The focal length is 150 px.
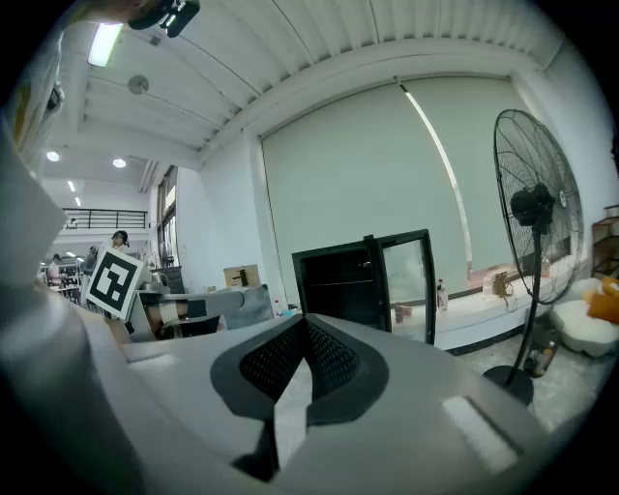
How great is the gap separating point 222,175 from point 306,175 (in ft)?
3.60

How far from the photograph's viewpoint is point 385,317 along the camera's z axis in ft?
1.56

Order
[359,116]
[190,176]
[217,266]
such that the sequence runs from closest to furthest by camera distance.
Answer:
1. [359,116]
2. [217,266]
3. [190,176]

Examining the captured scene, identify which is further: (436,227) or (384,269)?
(436,227)

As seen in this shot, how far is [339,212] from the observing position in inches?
47.68

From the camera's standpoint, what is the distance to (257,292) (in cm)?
120.0

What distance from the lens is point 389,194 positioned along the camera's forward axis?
1.03 meters

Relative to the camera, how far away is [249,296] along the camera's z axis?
112.3 centimetres

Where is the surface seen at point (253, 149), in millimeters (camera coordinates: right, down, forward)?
(-633, -1082, 1416)

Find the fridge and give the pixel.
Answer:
(340,285)

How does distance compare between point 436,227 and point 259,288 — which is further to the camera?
point 259,288

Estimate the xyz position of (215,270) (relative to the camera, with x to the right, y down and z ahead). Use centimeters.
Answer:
(-123.8, 32.6, 170.1)

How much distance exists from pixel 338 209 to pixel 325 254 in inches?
28.83

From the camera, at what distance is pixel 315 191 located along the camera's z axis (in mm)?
1289

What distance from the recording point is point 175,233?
2.30 m

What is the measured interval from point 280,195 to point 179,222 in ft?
7.65

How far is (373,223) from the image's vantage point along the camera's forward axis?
43.50 inches

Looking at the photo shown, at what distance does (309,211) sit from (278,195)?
16.20 inches
